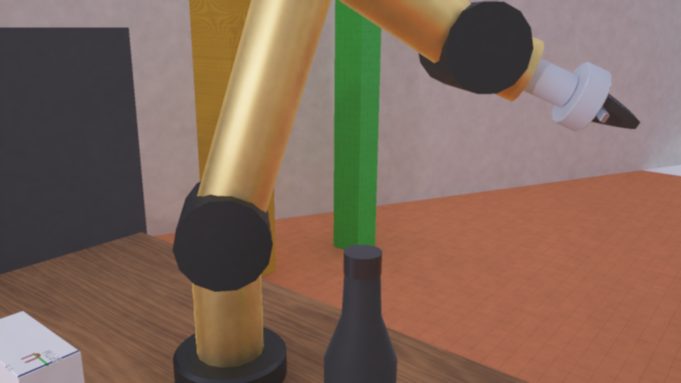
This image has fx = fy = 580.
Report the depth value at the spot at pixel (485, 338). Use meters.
about 1.98 meters

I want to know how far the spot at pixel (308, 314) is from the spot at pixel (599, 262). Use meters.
about 2.17 meters

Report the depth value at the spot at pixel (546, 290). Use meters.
about 2.34 meters

